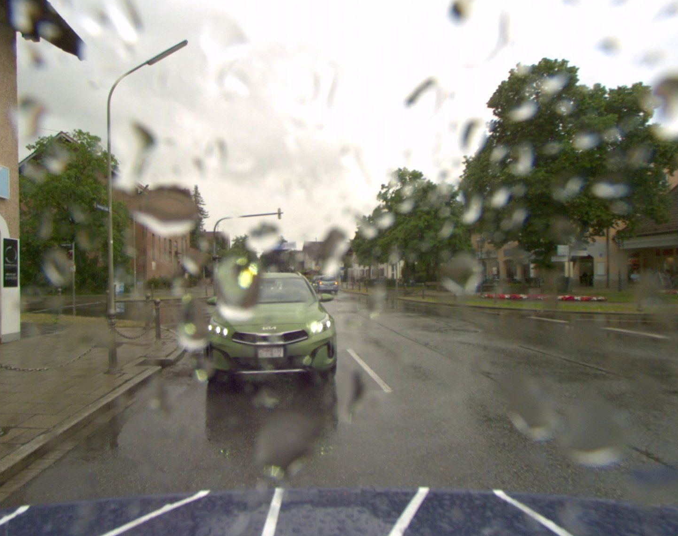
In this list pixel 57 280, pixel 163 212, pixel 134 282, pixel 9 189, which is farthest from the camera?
pixel 163 212

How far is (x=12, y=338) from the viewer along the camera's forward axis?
7714mm

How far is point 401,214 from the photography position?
164ft

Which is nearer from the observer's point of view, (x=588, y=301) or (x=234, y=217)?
(x=588, y=301)

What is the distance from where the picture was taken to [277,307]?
7519mm

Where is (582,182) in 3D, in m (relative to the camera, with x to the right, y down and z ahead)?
(13.81, -4.91, 27.24)

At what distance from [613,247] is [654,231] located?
299cm

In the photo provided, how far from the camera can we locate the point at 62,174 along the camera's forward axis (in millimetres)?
27255

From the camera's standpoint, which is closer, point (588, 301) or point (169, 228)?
point (588, 301)

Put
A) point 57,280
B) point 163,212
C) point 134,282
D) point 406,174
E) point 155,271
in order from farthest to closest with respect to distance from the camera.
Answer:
point 406,174 > point 163,212 > point 155,271 > point 134,282 > point 57,280

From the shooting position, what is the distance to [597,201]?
918 inches

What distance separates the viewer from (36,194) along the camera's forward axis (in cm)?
2661

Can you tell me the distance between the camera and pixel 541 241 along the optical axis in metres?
28.9

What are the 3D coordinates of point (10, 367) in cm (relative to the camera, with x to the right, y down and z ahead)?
(-539, 163, 622)

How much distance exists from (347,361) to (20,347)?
656 cm

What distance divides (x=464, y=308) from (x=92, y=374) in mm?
17700

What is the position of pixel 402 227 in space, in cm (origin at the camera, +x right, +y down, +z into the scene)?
(604, -414, 4541)

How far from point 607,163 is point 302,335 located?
73.5ft

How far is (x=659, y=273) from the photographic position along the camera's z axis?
1210 inches

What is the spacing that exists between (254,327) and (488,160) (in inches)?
994

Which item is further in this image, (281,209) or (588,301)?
(281,209)

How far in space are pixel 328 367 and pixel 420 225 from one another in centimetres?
3667

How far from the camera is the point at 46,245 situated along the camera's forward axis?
30038mm
